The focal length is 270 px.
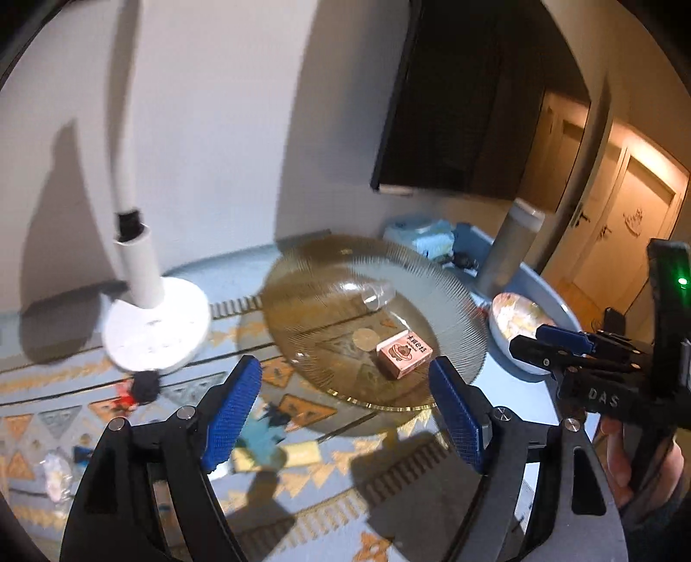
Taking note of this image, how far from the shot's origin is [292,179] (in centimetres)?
36.4

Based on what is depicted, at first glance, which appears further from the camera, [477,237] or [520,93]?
[477,237]

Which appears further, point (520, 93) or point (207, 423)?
point (520, 93)

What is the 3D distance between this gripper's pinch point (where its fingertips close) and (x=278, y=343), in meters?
0.13

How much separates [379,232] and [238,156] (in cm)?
32.1

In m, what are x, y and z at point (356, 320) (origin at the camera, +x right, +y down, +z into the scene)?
(0.019, 0.044, 0.362)

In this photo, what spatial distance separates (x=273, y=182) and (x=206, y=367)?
26.3 centimetres

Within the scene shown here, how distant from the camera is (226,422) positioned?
0.08 meters

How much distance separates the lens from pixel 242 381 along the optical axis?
0.09 m

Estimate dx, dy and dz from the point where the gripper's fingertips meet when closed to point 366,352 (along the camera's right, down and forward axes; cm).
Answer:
(3.0, 4.5, 19.5)

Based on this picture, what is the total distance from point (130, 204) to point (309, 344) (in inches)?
10.52

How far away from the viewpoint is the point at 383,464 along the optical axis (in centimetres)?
21.9

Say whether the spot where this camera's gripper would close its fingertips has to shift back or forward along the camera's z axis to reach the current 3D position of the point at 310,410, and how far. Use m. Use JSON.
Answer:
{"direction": "forward", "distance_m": 0.122}

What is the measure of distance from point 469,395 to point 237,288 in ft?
1.13

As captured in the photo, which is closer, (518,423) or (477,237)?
(518,423)

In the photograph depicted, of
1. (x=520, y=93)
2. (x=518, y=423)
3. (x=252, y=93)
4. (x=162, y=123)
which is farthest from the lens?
(x=520, y=93)

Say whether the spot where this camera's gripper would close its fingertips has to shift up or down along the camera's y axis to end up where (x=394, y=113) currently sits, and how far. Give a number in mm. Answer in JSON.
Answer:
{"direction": "up", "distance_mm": 242}

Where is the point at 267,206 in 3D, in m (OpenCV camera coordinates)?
(-0.113, -0.122, 0.373)

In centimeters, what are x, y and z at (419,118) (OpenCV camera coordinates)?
(9.7, -21.5, 27.6)

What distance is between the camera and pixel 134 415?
7.45 inches

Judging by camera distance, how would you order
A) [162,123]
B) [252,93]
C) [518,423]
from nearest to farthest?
[518,423] → [162,123] → [252,93]

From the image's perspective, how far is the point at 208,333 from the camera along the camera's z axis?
11.59 inches

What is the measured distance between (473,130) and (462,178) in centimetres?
8.7

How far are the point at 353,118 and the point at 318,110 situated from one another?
6.0 centimetres

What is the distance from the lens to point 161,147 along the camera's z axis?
0.767 feet

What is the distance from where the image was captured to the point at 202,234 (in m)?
0.34

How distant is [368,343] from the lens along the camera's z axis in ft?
1.10
